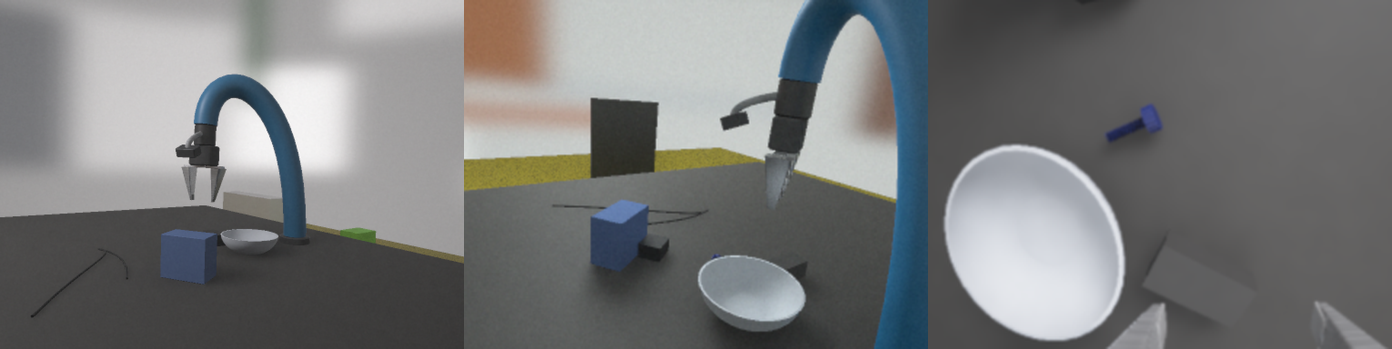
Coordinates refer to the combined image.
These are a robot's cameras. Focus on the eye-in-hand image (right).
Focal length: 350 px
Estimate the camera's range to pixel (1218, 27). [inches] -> ~8.9 inches.
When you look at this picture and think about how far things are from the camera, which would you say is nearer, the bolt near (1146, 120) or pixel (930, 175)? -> The bolt near (1146, 120).
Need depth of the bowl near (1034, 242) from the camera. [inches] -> ~10.8 inches.
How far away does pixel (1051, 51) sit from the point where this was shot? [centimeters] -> ~24.6 centimeters.
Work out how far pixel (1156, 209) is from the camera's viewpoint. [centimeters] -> ~25.8 centimeters.
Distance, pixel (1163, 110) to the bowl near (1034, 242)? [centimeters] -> ~14.9 centimeters.
